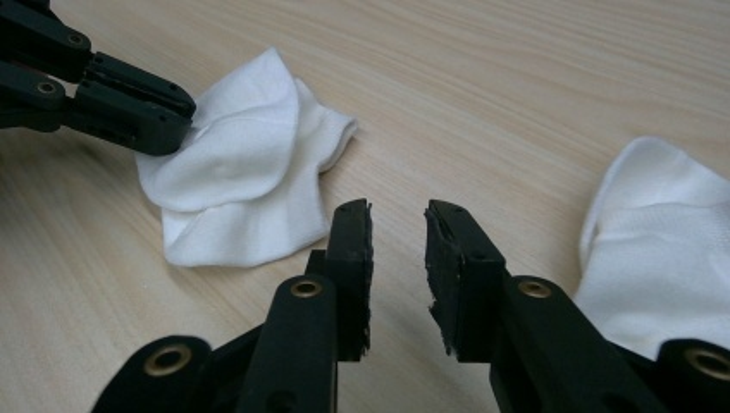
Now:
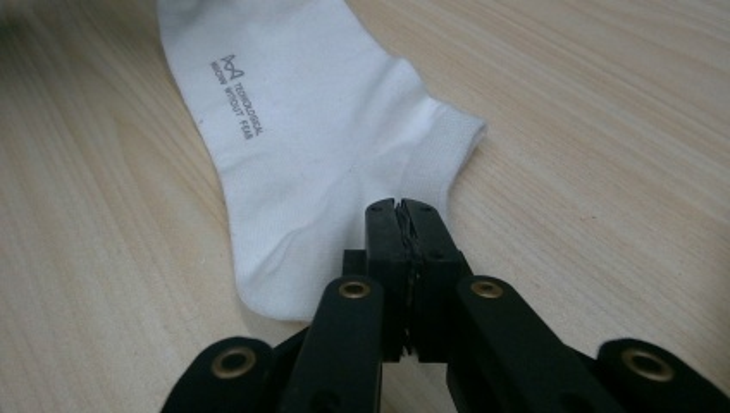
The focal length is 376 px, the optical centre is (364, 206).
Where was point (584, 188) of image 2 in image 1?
[453, 185]
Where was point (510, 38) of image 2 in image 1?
[394, 74]
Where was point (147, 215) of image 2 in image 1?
[95, 256]
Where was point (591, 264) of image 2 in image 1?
hidden
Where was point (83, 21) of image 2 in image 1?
hidden
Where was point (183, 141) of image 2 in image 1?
[125, 191]
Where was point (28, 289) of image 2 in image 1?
out of view
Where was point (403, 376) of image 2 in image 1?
hidden
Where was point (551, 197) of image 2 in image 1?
[428, 195]
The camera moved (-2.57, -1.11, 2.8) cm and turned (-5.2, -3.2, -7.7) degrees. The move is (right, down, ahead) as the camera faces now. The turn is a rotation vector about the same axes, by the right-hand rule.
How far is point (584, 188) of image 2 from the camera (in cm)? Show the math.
In image 1: (453, 185)
Lens distortion: small
Without the rotation = (453, 185) rotated by (5.2, 3.2, 7.7) degrees = (481, 164)
Parallax in x = 481 - 584 = -103 px
Pixels from centre = 481 - 364 = 117 px
Depth = (focal length * move right - pixels from centre * move ahead) / parallax = (376 * (-2.57) - 117 * 2.8) / (-103) = (-966.32 - 327.6) / (-103) = -1293.92 / (-103) = 12.6 cm
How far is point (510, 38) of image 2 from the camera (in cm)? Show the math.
In image 1: (394, 74)
Lens distortion: small
Without the rotation = (394, 74) rotated by (5.2, 3.2, 7.7) degrees = (437, 40)
Parallax in x = 437 - 510 = -73 px
Pixels from centre = 437 - 364 = 73 px
Depth = (focal length * move right - pixels from centre * move ahead) / parallax = (376 * (-2.57) - 73 * 2.8) / (-73) = (-966.32 - 204.4) / (-73) = -1170.72 / (-73) = 16.0 cm
